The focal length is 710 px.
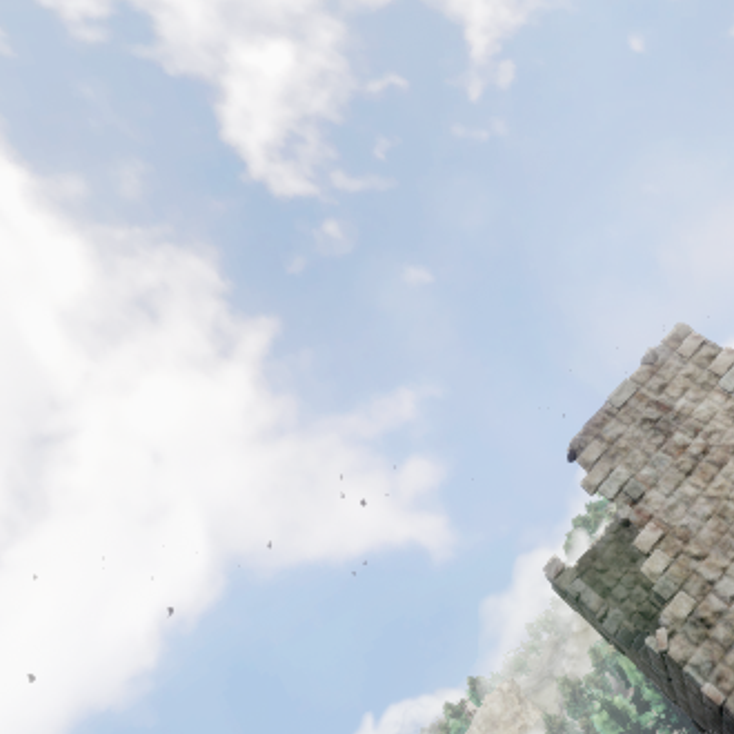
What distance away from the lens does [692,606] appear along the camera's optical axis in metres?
12.6

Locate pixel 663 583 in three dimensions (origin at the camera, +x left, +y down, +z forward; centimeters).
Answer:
(-569, 405, 1298)

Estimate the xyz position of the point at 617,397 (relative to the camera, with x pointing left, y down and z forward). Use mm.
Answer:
(-5769, 655, 15422)

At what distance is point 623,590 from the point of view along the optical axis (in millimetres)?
18542

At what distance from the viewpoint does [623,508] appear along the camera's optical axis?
1413 cm

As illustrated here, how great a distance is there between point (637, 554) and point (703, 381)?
6.28 metres

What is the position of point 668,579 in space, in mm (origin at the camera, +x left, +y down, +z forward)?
(-5788, 3982, 12991)

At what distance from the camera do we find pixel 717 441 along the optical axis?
550 inches

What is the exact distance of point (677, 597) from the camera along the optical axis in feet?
42.0

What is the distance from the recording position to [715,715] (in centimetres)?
1307

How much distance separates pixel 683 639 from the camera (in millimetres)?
12458

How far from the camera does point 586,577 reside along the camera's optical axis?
1916cm

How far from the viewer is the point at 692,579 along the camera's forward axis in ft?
42.2
